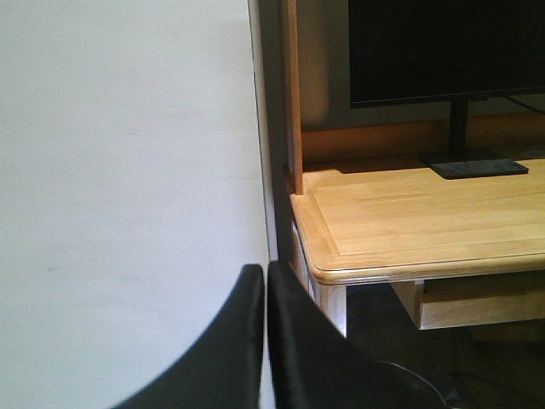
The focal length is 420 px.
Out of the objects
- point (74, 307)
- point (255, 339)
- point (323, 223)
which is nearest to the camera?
point (255, 339)

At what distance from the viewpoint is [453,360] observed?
1.375 meters

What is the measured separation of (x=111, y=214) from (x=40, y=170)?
0.501ft

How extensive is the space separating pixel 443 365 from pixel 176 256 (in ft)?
3.236

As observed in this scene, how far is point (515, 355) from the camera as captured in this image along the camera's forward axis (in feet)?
4.529

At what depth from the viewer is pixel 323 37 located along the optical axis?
99.6 cm

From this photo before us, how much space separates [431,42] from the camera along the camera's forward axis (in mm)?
824

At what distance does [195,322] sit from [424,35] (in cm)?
76.0

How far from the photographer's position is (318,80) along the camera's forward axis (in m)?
1.034

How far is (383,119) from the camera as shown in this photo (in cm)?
106.3

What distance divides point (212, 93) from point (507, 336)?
51.56 inches

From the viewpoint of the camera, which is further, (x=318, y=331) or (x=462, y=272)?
(x=462, y=272)

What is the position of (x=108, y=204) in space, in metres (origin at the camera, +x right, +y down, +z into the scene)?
(-0.309, 0.035, 0.840)

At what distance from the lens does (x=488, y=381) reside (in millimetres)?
1301

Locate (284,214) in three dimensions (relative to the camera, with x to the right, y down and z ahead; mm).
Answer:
(46, 62, 944)

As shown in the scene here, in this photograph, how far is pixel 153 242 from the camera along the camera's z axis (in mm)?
872

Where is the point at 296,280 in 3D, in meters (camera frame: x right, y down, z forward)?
(0.008, 0.024, 0.106)

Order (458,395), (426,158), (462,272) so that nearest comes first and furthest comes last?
1. (462,272)
2. (426,158)
3. (458,395)

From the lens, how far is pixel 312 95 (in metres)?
1.045

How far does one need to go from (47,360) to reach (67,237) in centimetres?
32.2

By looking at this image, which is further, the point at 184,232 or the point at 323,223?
the point at 184,232

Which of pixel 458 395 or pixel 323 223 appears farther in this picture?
pixel 458 395
